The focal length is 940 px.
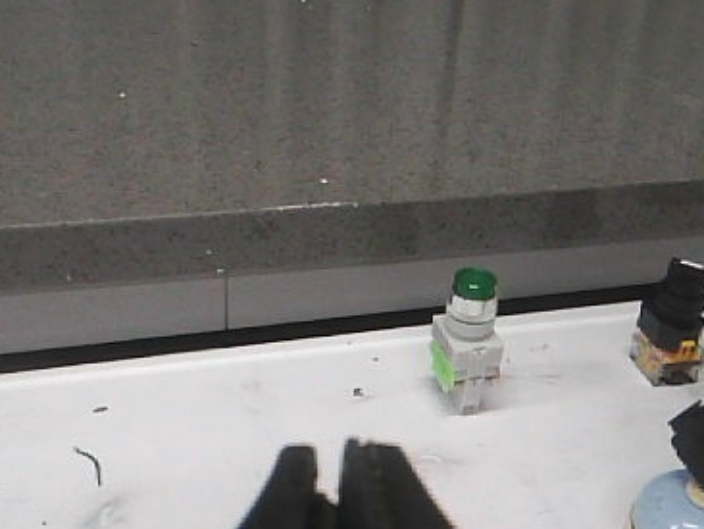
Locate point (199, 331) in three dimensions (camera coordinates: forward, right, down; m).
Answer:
(0.581, -0.095, 0.042)

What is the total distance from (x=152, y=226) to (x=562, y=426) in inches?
10.06

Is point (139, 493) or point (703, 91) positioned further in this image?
point (703, 91)

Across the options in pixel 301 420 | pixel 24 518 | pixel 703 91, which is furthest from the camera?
pixel 703 91

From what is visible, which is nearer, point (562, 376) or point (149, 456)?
point (149, 456)

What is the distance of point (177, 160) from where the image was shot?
0.584 m

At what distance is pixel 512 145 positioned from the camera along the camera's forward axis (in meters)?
0.635

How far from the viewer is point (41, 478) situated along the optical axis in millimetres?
472

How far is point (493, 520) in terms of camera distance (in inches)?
18.32

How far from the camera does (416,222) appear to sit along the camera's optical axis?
56.7 cm

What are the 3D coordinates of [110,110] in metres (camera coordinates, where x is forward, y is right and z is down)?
(0.648, -0.165, -0.105)

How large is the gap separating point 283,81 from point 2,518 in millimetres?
390

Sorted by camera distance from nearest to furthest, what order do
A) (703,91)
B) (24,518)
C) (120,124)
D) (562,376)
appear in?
(24,518) < (562,376) < (120,124) < (703,91)

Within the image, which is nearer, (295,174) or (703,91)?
(295,174)

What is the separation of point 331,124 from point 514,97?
154 mm

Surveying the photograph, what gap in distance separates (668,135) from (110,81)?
40.0 centimetres

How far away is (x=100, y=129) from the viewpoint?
618 mm

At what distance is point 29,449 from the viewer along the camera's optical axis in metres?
0.489

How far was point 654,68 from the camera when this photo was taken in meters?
0.796

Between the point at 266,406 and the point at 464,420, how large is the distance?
112 millimetres

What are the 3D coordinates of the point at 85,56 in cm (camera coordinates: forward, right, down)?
(73.8, -20.6, -16.0)

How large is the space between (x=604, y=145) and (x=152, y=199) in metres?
0.307

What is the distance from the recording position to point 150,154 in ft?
1.935
